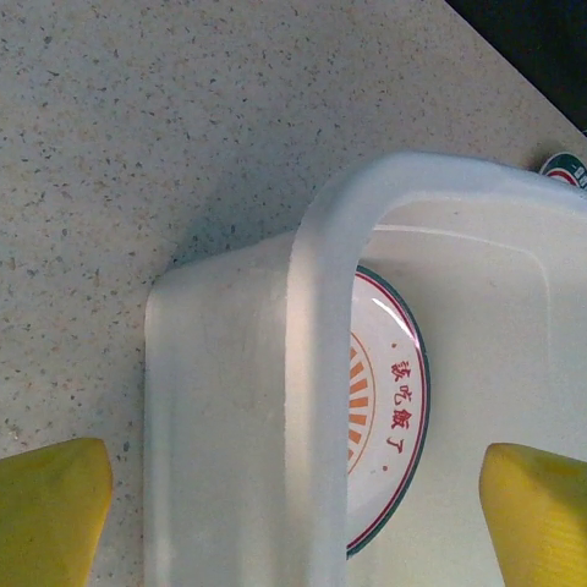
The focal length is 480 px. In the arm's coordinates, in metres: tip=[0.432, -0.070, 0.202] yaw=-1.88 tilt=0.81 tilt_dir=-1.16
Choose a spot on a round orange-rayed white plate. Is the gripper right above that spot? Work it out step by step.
Round orange-rayed white plate: pixel (391, 404)
Spot straight below the gripper: (67, 367)
Offset right in the picture ≈ 0.195 m
Offset up in the picture ≈ -0.034 m
Picture right, in the arm's axes = (cos(yaw), sin(yaw)) = (cos(-1.88), sin(-1.88)) = (-0.304, -0.953)
Picture up, in the arm's axes = (-sin(yaw), cos(yaw)) = (0.953, -0.304)
Move = offset right * picture right + offset up * picture up = 0.195 * (-0.304, -0.953) + (-0.034) * (0.953, -0.304) = (-0.092, -0.175) m
Goal = tip + move = (0.432, -0.070) + (-0.092, -0.175) = (0.340, -0.245) m
Length of the move = sqrt((-0.092)^2 + (-0.175)^2) = 0.198 m
Lined up (within 0.02 m)? 0.198 >= 0.02, so no
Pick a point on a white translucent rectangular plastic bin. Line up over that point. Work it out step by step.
White translucent rectangular plastic bin: pixel (318, 307)
Spot straight below the gripper: (67, 367)
Offset right in the picture ≈ 0.017 m
Offset up in the picture ≈ 0.031 m
Picture right, in the arm's axes = (cos(yaw), sin(yaw)) = (cos(-1.88), sin(-1.88)) = (-0.304, -0.953)
Picture up, in the arm's axes = (-sin(yaw), cos(yaw)) = (0.953, -0.304)
Move = offset right * picture right + offset up * picture up = 0.017 * (-0.304, -0.953) + 0.031 * (0.953, -0.304) = (0.024, -0.026) m
Goal = tip + move = (0.432, -0.070) + (0.024, -0.026) = (0.456, -0.096) m
Length of the move = sqrt(0.024^2 + (-0.026)^2) = 0.035 m
Already lined up (within 0.02 m)? 0.035 >= 0.02, so no
